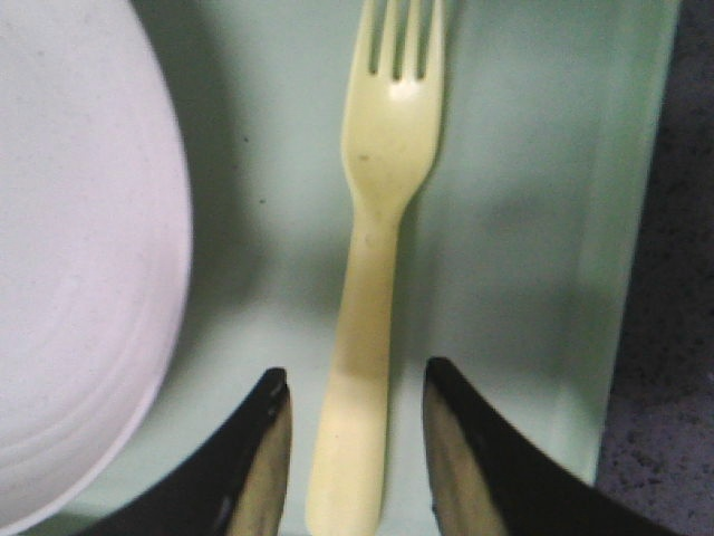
Input: Could you check whether the gripper is right or left of the plate at (95, 228) in this image?
Output: right
Input: As seen in the frame, should the fork at (393, 108) be carried up or down to reach the plate at (95, 228)?
Output: down
Input: In the picture, would the fork at (393, 108) be moved right or left to get to the plate at (95, 228)?
Output: left
